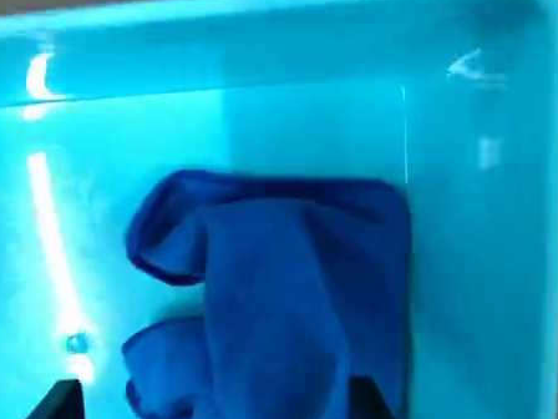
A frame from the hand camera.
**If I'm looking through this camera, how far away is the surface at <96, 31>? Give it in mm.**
Approximately 103mm

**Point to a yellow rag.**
Can't see any yellow rag

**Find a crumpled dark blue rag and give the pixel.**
<275, 327>

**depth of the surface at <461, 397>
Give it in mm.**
Approximately 162mm

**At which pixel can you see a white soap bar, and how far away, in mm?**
White soap bar not found

